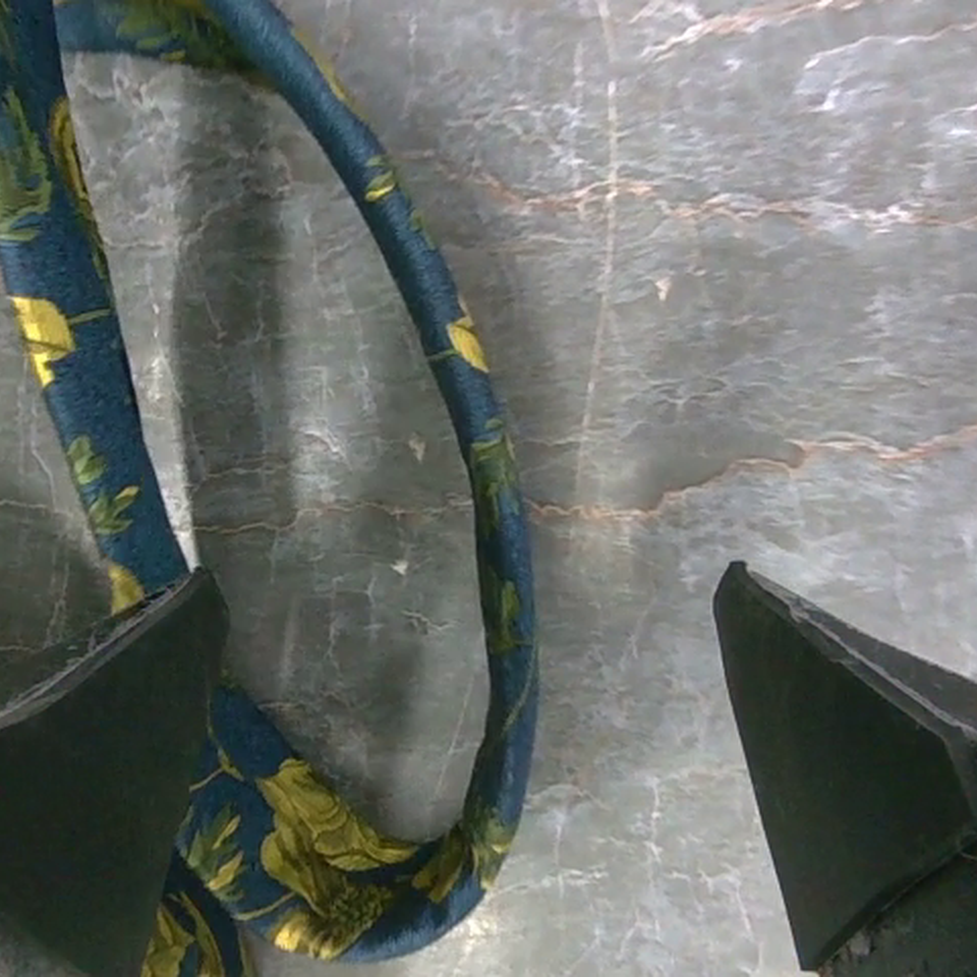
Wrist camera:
Measured against the claw, the fabric at (288, 870) lies left.
